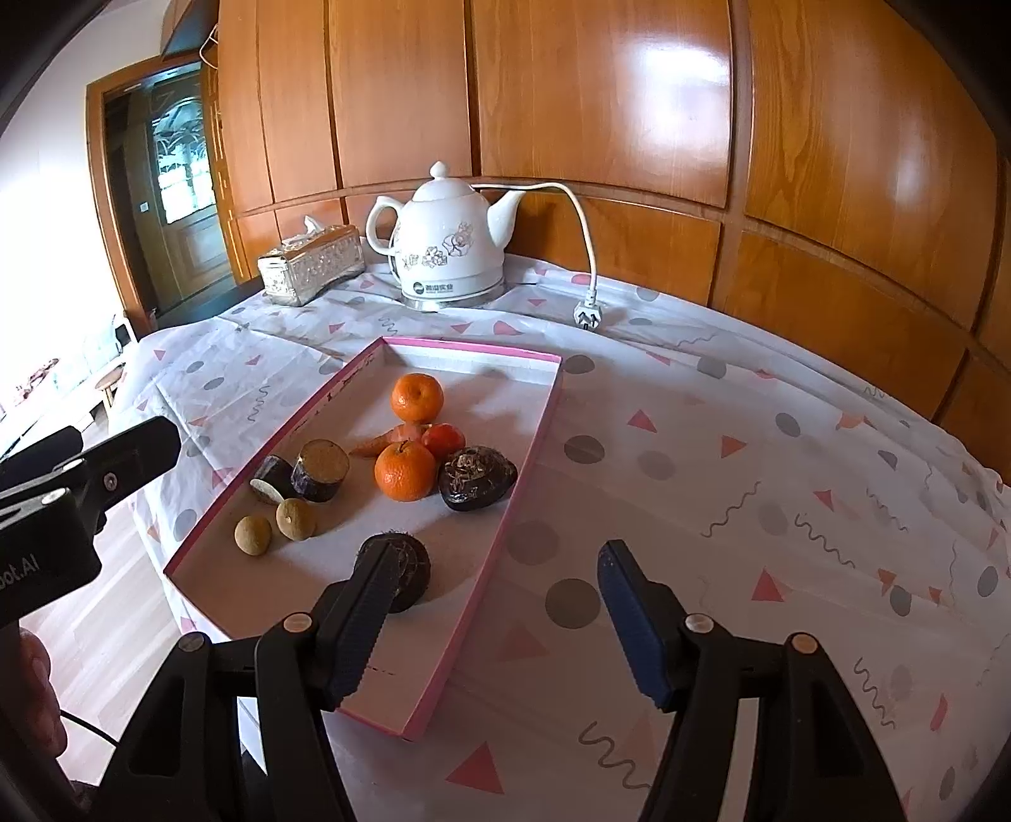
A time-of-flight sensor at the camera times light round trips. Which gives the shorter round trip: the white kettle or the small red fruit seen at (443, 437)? the small red fruit
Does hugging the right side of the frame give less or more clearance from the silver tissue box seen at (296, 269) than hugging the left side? more
